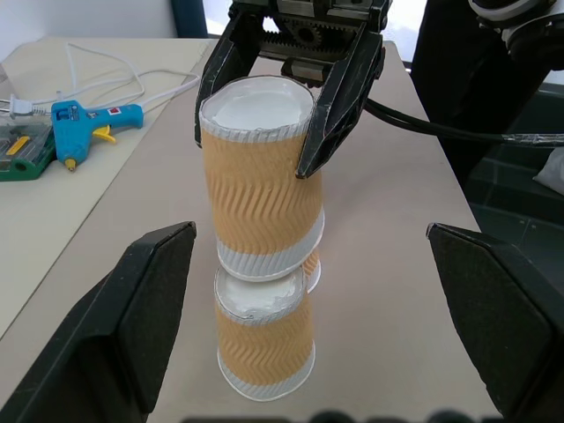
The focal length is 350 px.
How much length does the top cup have? Answer in a sentence.
It's about 9.5 cm long.
What would you say the width of the top cup is? Tell me briefly.
Just about 5.0 cm.
Which is further into the scene, the blue glue gun or the top cup? Answer in a sentence.
I think the blue glue gun.
Kindly provide the distance between the blue glue gun and the top cup. Tell me briefly.
Around 39.7 cm.
